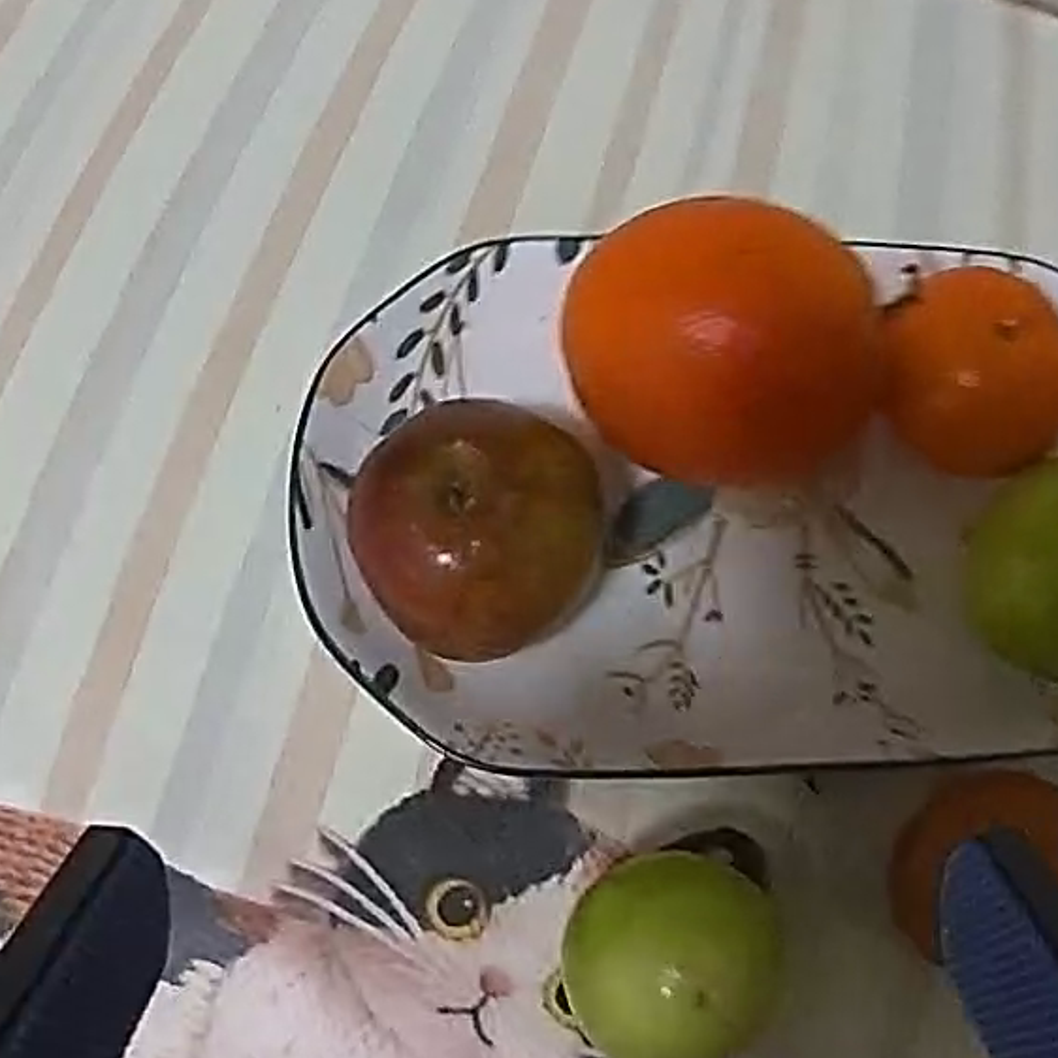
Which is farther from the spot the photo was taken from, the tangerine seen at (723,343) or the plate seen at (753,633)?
The plate, I'd say.
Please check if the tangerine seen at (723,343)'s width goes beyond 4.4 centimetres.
yes
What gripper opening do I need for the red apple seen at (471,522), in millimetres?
62 millimetres or so.
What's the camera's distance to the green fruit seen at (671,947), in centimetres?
Maybe 23.9 centimetres.
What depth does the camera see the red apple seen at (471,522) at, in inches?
Roughly 10.4 inches.
